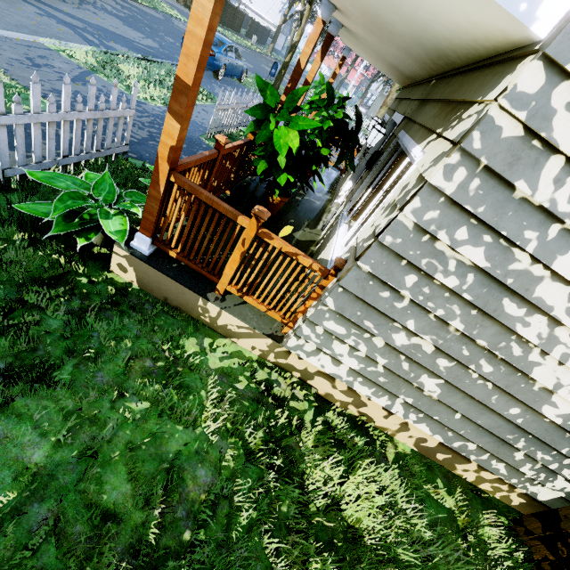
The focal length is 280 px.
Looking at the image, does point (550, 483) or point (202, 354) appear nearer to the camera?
point (202, 354)

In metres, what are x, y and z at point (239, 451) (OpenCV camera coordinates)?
(-0.37, 1.36, 2.31)

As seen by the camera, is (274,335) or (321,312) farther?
(274,335)

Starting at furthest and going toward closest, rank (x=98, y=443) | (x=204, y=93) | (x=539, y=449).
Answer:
(x=204, y=93) > (x=539, y=449) > (x=98, y=443)

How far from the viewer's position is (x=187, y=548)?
74.0 inches

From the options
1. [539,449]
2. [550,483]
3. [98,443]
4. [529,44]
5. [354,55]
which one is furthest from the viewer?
[354,55]

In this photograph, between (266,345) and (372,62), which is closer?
(266,345)

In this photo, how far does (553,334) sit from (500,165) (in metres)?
1.44

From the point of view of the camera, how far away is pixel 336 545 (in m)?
2.31

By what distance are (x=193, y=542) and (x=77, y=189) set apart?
3.26 meters

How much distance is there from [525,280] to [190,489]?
287 centimetres

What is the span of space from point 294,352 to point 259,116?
287 centimetres

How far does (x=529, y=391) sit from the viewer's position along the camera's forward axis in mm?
2553

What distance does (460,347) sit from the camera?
248cm

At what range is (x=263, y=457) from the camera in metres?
2.41

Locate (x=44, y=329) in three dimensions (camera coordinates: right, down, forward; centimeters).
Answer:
(-201, 37, 237)

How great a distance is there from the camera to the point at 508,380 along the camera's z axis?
254cm

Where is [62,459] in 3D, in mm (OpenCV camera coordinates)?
(-1475, 1156, 1892)

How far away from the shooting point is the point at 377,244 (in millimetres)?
2178

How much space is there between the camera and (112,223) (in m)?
2.85

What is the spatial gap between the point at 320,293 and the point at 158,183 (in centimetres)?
176

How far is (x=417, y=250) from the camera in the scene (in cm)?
212

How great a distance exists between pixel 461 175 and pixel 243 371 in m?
2.54
